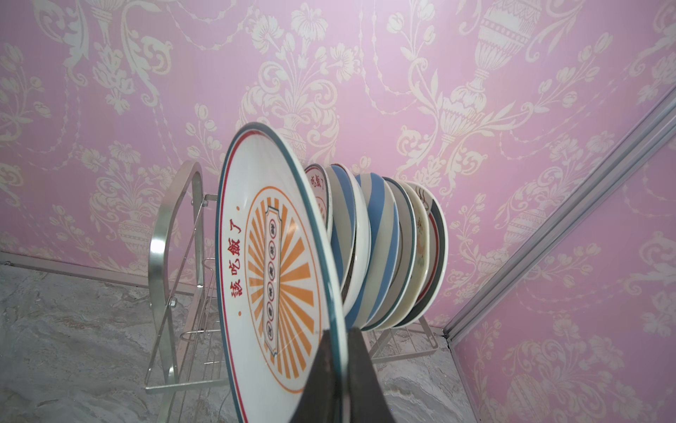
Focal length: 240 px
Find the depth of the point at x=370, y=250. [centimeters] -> 27.4 centimeters.
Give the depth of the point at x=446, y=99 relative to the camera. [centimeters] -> 39.9 centimeters.
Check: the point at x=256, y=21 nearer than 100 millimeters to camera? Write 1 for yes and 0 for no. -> 0
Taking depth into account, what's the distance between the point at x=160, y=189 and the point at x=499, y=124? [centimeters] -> 65.3 centimeters.
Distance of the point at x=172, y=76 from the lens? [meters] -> 0.372 meters.
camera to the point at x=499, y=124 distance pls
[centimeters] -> 42.2 centimeters.
